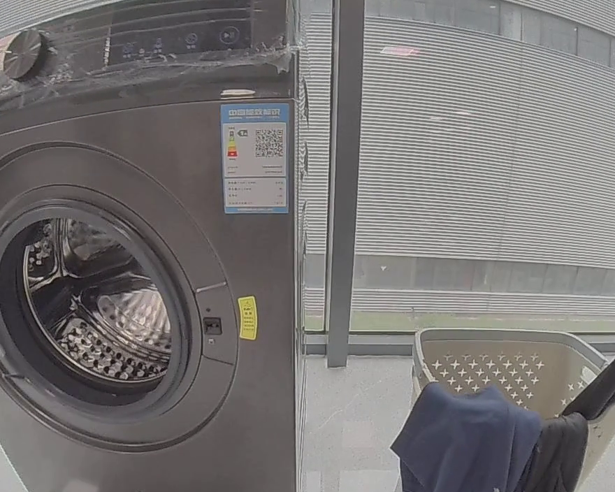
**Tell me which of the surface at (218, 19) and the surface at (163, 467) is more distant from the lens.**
the surface at (163, 467)

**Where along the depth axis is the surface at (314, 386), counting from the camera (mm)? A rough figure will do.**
1029 millimetres

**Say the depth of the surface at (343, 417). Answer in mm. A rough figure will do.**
889 millimetres

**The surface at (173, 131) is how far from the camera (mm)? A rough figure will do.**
356 millimetres

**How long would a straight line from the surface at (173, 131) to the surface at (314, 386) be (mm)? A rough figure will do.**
876 millimetres

